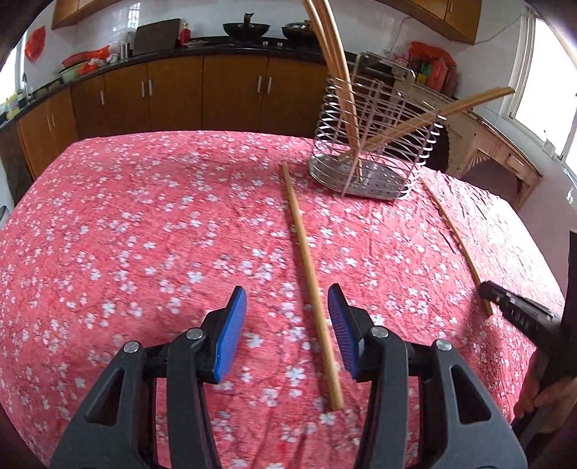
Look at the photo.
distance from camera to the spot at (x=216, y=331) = 3.1 inches
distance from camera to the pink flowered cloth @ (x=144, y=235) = 6.6 inches
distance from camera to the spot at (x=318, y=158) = 10.9 inches
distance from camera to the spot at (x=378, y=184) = 10.6 inches
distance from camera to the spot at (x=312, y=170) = 10.0 inches
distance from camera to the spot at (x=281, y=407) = 4.0 inches
